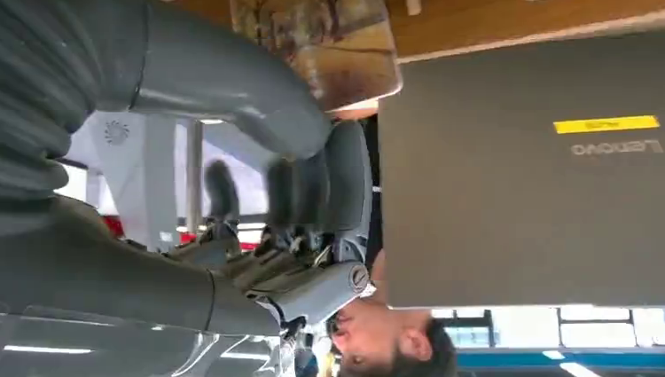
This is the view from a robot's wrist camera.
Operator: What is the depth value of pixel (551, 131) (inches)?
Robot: 11.8 inches
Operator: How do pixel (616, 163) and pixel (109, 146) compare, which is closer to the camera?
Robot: Pixel (616, 163)
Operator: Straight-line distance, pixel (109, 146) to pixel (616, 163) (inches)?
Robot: 53.4 inches
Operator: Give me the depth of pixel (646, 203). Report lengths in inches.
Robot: 10.2 inches
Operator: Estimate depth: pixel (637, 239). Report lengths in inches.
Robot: 9.7 inches
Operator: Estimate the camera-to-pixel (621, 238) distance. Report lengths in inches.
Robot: 9.8 inches
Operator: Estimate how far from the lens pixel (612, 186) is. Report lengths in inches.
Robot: 10.6 inches
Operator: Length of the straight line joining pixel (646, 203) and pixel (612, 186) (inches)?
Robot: 0.9 inches
